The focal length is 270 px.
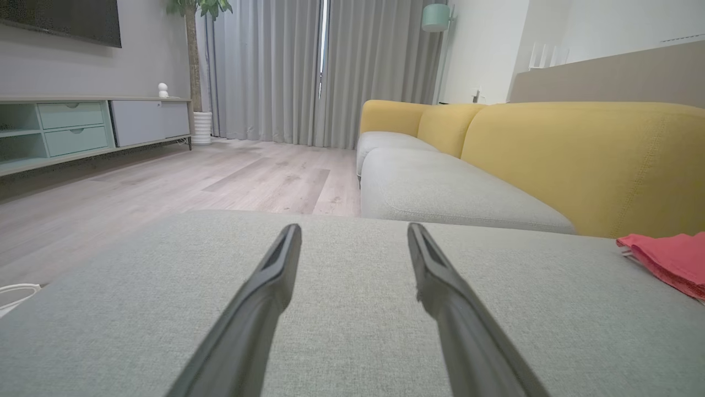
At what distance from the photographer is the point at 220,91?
3.534 metres

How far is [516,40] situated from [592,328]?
2044mm

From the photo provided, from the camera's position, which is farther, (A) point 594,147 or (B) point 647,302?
(A) point 594,147

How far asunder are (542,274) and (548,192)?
697 mm

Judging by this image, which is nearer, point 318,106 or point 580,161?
point 580,161

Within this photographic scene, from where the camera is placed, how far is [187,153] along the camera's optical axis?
2.602 m

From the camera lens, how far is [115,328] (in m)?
0.229

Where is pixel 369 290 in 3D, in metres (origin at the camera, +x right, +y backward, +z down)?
(0.019, -0.298, 0.089)

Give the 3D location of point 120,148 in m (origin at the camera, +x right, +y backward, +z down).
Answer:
(-1.657, -1.866, -0.444)

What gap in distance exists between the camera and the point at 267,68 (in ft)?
11.305

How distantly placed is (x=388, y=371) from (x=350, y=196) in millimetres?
1645

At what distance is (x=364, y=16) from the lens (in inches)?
127.61

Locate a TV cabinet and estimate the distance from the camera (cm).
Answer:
(82, 130), 158.5 cm

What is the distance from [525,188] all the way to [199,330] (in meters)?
1.132

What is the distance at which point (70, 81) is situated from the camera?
173.2cm

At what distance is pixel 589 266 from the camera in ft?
1.281

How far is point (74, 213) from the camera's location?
1223mm

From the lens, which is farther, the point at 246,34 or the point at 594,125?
the point at 246,34
